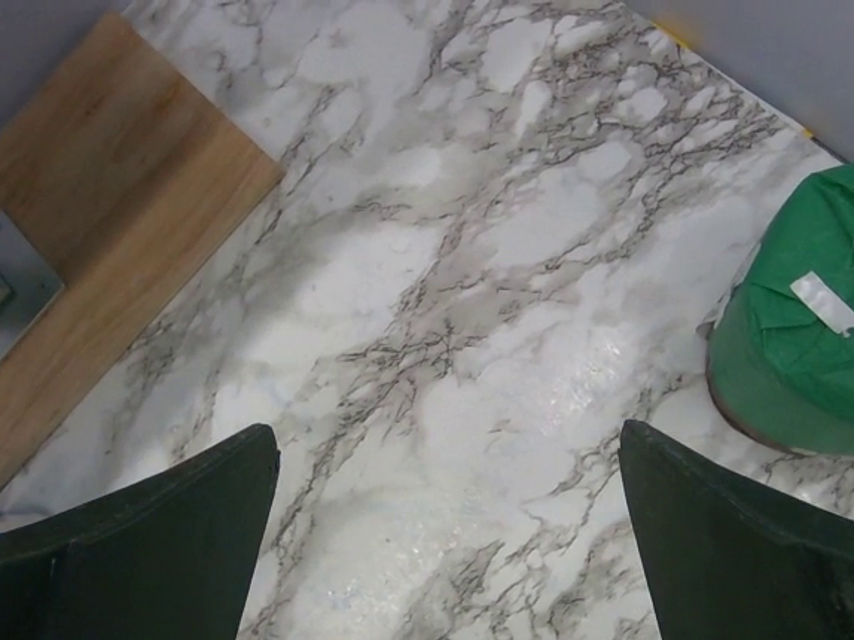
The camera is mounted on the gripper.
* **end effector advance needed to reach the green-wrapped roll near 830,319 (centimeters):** 7
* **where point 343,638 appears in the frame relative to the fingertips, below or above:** below
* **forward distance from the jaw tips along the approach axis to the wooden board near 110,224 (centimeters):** 27
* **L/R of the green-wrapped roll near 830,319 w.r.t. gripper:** right
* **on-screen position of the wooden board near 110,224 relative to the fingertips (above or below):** above
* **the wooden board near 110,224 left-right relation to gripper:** left
